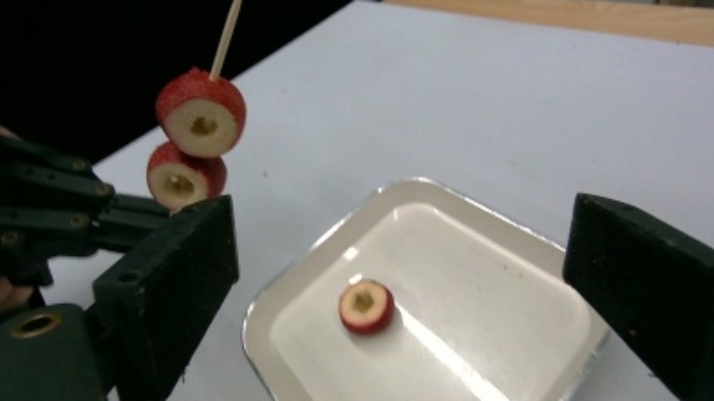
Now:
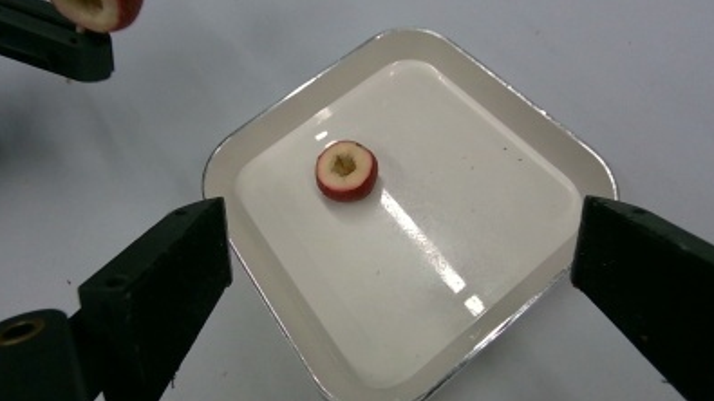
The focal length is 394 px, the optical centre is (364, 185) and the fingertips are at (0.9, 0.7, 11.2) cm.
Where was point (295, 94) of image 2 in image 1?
[318, 246]
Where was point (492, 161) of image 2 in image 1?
[496, 280]
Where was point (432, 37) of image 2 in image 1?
[424, 182]
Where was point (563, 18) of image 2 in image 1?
[530, 150]
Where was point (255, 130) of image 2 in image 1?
[285, 282]
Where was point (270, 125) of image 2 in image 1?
[298, 276]
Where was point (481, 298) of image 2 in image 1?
out of view
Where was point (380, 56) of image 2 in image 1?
[384, 205]
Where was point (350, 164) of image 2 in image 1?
[369, 300]
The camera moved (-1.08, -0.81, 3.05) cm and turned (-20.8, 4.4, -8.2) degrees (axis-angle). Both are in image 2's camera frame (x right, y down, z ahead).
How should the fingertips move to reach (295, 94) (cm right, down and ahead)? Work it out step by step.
Match in image 1: (318, 246)
Lens distortion: small
With the camera's turn undone = (318, 246) rotated by (20.8, -4.4, 8.2) degrees = (288, 92)
Disparity in x = 288 - 295 = -7 px, too small to triangulate
Depth ≈ 20.9 cm
Right of the camera = (x - centre x) · depth / focal length = (295 - 364) · 20.9 / 394 = -3.7 cm
Down from the camera = (y - centre y) · depth / focal length = (94 - 185) · 20.9 / 394 = -4.8 cm
From the fingertips = (right, down, depth) - fingertips = (-3.7, -4.8, 20.9) - (0.9, 0.7, 11.2) = (-4.6, -5.5, 9.7) cm
Between the fingers? no
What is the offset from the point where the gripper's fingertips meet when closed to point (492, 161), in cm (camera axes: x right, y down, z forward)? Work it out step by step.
Match in image 1: (496, 280)
Lens distortion: small
With the camera's turn undone = (496, 280) rotated by (20.8, -4.4, 8.2) degrees = (456, 150)
Disparity in x = 456 - 492 = -36 px
Pixels from centre = 456 - 364 = 92 px
Depth = (focal length · move right - pixels from centre · move ahead) / disparity = (394 · (-1.08) - 92 · 3.05) / (-36) = (-425.52 - 280.6) / (-36) = -706.12 / (-36) = 19.6 cm
Right of the camera = (x - centre x) · depth / focal length = (492 - 364) · 19.6 / 394 = 6.4 cm
Down from the camera = (y - centre y) · depth / focal length = (161 - 185) · 19.6 / 394 = -1.2 cm
From the fingertips = (right, down, depth) - fingertips = (6.4, -1.2, 19.6) - (0.9, 0.7, 11.2) = (5.5, -1.9, 8.4) cm
Between the fingers? no
